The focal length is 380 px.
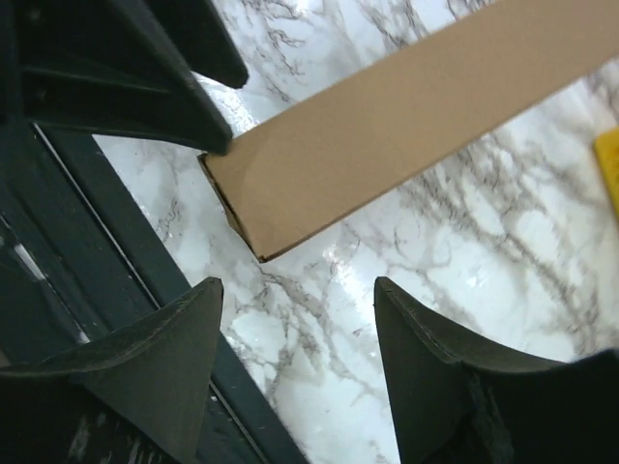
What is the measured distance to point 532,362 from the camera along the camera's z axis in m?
0.067

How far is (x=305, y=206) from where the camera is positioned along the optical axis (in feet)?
0.568

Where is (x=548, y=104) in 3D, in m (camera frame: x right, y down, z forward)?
(0.261, -0.143, 0.414)

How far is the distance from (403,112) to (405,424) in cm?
14.1

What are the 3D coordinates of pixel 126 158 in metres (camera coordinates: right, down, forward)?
(-0.171, -0.070, 0.346)

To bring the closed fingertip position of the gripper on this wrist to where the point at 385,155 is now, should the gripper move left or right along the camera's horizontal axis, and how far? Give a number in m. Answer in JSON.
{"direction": "right", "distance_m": 0.041}

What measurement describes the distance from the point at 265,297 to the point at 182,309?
10.32 inches

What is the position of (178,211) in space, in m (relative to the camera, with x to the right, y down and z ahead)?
(-0.125, -0.021, 0.353)

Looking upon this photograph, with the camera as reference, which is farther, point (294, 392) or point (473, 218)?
point (473, 218)

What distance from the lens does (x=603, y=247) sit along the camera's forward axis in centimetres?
42.4

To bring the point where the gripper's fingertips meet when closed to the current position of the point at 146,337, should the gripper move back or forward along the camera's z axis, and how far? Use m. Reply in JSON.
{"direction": "back", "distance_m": 0.062}

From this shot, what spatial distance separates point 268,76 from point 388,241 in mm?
200

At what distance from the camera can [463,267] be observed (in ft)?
1.302

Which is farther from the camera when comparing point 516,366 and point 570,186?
point 570,186

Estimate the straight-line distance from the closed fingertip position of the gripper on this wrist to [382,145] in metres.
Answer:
0.081

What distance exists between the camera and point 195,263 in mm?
355

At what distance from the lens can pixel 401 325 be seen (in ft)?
0.329

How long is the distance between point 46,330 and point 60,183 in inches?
5.16

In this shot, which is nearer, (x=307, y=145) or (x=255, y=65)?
(x=307, y=145)

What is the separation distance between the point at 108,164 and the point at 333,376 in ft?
0.959

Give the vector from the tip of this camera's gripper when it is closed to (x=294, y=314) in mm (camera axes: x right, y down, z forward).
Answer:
(-11, 59, 220)

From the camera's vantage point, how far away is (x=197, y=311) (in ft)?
0.376

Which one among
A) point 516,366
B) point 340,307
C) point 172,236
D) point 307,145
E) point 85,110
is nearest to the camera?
point 516,366

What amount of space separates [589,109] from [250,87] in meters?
0.376

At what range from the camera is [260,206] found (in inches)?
6.74

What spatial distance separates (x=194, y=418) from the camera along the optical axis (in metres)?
0.112

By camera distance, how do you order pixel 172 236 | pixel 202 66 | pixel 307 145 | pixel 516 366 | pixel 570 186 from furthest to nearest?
pixel 570 186
pixel 172 236
pixel 202 66
pixel 307 145
pixel 516 366
